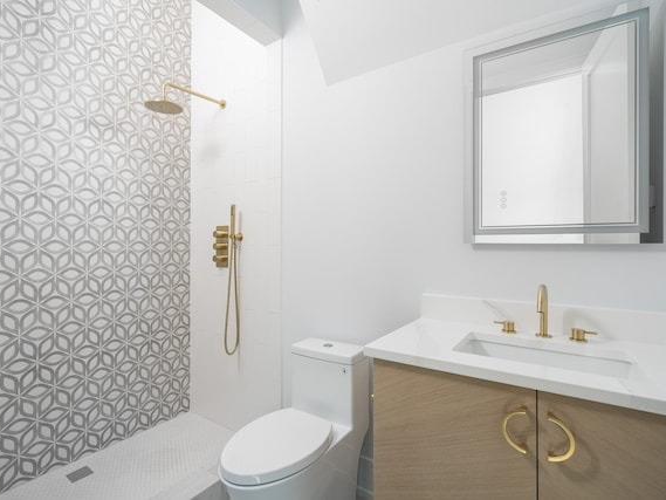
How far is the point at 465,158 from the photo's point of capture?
134 centimetres

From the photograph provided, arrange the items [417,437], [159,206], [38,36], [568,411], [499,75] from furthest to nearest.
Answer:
[159,206] > [38,36] > [499,75] > [417,437] > [568,411]

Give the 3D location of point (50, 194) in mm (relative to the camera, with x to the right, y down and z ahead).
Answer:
(-1422, -277, 1631)

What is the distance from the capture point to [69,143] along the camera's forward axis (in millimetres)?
1697

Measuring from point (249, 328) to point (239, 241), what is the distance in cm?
52

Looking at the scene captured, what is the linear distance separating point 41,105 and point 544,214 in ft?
7.48

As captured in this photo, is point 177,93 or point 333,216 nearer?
point 333,216

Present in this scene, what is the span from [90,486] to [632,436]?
6.84 ft

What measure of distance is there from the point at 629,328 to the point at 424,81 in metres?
1.15

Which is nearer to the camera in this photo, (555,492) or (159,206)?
(555,492)

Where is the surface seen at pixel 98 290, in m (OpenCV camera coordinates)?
(-1.31, 0.23, 1.82)

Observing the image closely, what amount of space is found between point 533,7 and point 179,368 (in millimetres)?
2623

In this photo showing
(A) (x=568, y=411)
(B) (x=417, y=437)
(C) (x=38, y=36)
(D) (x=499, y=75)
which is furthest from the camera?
(C) (x=38, y=36)

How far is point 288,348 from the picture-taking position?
1.84 m

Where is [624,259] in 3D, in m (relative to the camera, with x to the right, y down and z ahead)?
(0.92, 0.03, 1.11)

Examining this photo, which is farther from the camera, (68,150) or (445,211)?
(68,150)

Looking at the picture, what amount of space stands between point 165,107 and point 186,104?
512mm

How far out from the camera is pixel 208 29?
2170 millimetres

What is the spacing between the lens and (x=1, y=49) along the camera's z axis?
57.4 inches

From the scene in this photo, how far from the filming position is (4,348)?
58.0 inches

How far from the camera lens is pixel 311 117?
5.68 feet

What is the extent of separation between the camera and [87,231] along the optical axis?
1.77 metres

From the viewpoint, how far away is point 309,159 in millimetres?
1743
